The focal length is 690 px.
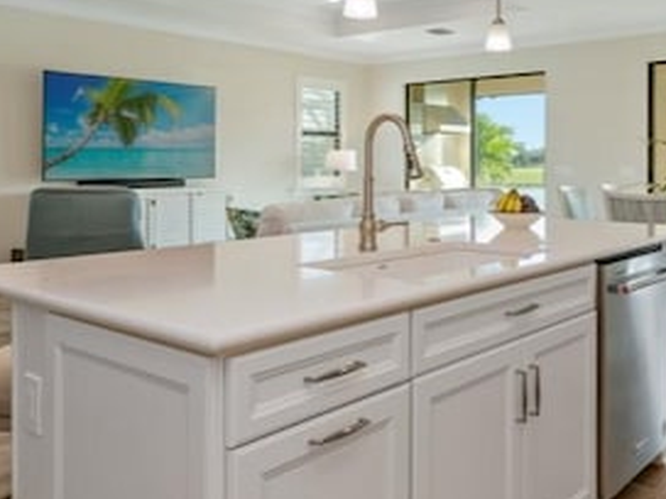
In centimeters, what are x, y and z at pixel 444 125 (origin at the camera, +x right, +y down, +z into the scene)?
(154, -169, 906)

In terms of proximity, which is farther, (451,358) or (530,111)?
(530,111)

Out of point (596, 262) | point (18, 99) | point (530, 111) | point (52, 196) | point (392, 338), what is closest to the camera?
point (392, 338)

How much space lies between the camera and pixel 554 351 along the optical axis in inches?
77.7

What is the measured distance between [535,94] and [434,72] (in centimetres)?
148

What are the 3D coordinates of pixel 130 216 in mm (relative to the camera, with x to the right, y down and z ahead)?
(-1030, -204, 3933)

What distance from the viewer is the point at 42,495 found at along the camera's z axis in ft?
5.51

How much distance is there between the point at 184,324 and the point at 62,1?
6.16m

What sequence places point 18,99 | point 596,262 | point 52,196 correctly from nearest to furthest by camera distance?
1. point 596,262
2. point 52,196
3. point 18,99

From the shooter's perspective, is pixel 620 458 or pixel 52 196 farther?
pixel 52 196

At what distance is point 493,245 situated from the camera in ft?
7.65

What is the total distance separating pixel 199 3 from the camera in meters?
6.92

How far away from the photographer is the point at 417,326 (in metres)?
1.55

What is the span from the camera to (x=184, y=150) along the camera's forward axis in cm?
762

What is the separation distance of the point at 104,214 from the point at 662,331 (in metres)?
2.84

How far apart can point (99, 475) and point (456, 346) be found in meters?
0.77

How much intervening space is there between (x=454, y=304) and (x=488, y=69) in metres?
7.38

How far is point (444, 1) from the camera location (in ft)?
22.2

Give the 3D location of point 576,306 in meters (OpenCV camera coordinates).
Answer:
(0.76, 0.18, 2.06)

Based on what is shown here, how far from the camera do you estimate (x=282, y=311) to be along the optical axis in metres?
1.37

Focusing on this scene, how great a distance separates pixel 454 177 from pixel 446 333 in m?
7.55

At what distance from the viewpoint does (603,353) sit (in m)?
2.17

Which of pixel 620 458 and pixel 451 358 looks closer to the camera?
pixel 451 358
